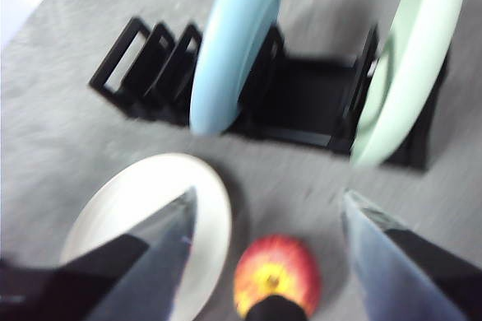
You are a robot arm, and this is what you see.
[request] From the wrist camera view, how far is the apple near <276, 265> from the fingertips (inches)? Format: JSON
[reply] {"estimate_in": 7.0}
